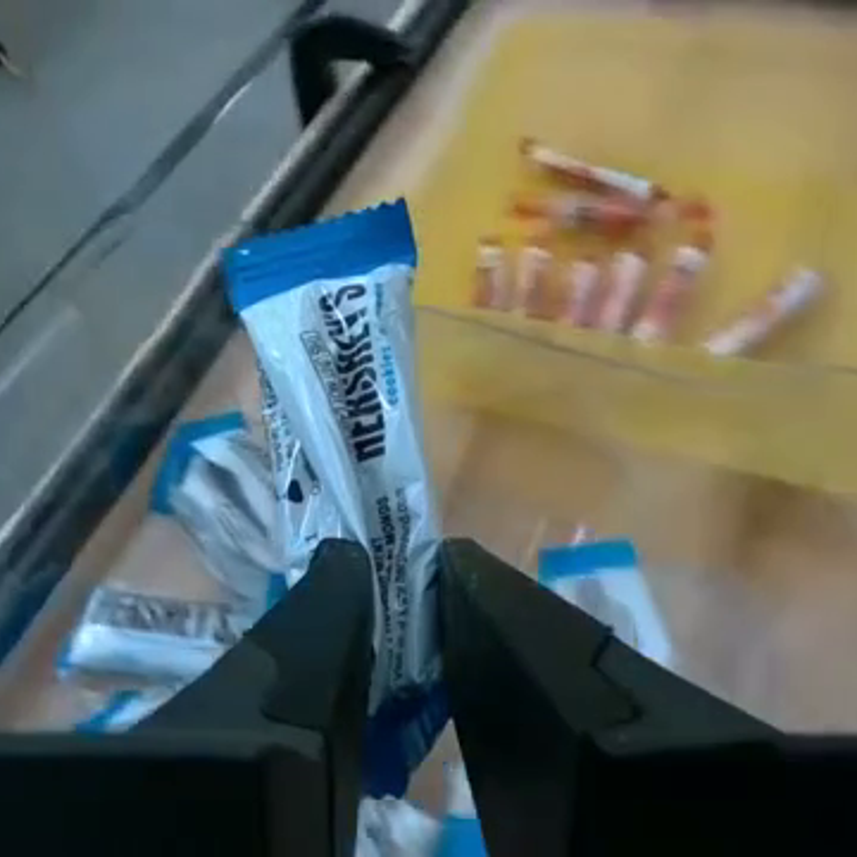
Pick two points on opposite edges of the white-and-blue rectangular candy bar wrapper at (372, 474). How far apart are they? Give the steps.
Real size ≈ 7.3 cm
Endpoints: (311, 227), (428, 694)
Size in the image = sqrt((428 - 311)^2 + (694 - 227)^2) = 481 px
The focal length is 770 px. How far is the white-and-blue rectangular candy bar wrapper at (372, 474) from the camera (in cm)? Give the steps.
Depth = focal length * real size / size in the image = 770 * 7.3 / 481 = 11.7 cm
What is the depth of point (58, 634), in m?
0.296
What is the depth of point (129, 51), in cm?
224.3
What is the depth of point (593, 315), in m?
0.325
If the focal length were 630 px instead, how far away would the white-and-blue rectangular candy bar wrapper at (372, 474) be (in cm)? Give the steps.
Depth = focal length * real size / size in the image = 630 * 7.3 / 481 = 9.6 cm
